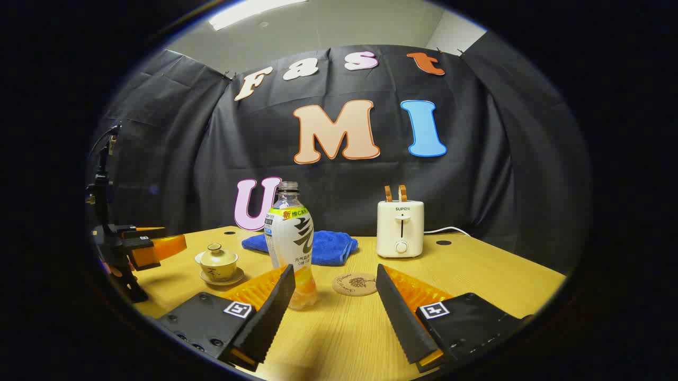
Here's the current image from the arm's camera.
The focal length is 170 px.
Operator: How far is the white toaster near column 400, row 229 from me, looking through this camera? Reply in plain English.
Robot: Seen from the camera, the white toaster near column 400, row 229 lies at a depth of 0.397m.
Operator: distance camera the lidded teacup near column 216, row 262
Reply in plain English.
Robot: Looking through the camera, the lidded teacup near column 216, row 262 is about 0.222m away.
Operator: Of the folded blue towel near column 328, row 246 and the round coaster near column 354, row 284, which is a longer way from the camera? Reply in plain English.
Robot: Of the folded blue towel near column 328, row 246 and the round coaster near column 354, row 284, the more distant from the viewpoint is the folded blue towel.
Operator: Estimate how far from the lens the point at column 408, row 105 is. Reply in plain English.
Robot: The scene depth at the point at column 408, row 105 is 0.612m.
Operator: am i right that the point at column 475, row 196 is further from camera than the point at column 282, row 92
Answer yes or no.
Robot: no
Operator: Compare the depth of the point at column 455, row 279 and the point at column 329, row 109; which is closer to the camera? Reply in plain English.
Robot: Of the point at column 455, row 279 and the point at column 329, row 109, the one in front from the camera's view is the point at column 455, row 279.
Operator: quick check: the point at column 439, row 302 or the point at column 331, row 147 closer to cam? Reply in plain English.
Robot: Of the point at column 439, row 302 and the point at column 331, row 147, the camera is closer to the point at column 439, row 302.
